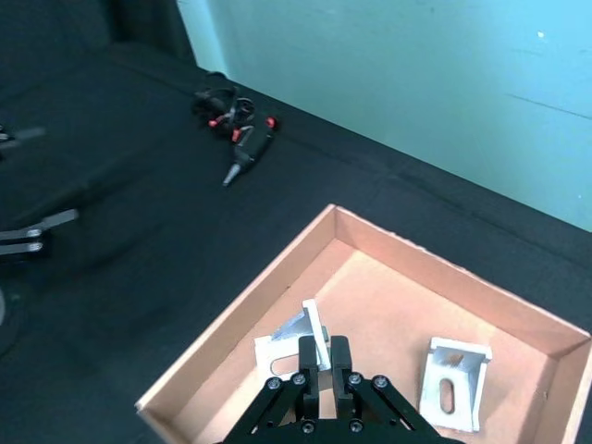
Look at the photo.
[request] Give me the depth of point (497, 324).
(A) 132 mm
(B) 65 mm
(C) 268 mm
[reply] C
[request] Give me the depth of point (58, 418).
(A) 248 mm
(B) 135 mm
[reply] A
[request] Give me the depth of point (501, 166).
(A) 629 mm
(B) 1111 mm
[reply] A
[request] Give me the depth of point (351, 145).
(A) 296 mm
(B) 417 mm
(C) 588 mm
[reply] B
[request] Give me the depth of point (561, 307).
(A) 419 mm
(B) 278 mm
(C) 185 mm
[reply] B
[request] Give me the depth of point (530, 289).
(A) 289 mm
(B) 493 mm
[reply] A
